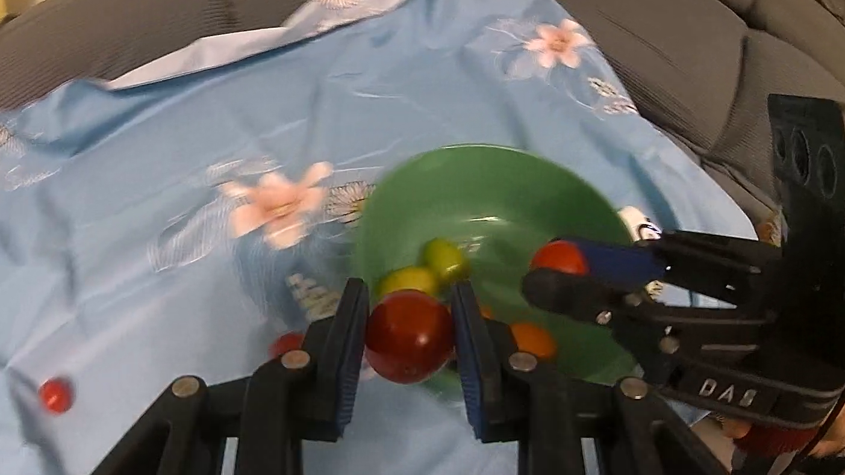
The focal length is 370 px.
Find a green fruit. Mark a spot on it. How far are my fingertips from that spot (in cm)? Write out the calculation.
Where the fingertips would meet: pixel (413, 294), depth ≈ 13.1 cm
Green fruit: pixel (447, 262), depth ≈ 27.6 cm
Forward = object depth − fingertip depth = 27.6 − 13.1 = 14.5 cm
Right of the fingertips ≈ 2.6 cm
Down from the fingertips ≈ 1.4 cm
Distance = √(forward² + right² + down²) = √(14.5² + 2.6² + 1.4²) = 14.8 cm
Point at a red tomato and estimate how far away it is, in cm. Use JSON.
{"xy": [411, 330], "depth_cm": 10.4}
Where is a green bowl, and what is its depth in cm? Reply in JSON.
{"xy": [501, 202], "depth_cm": 32.8}
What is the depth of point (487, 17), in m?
0.64
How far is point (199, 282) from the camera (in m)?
0.26
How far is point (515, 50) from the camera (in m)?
0.61
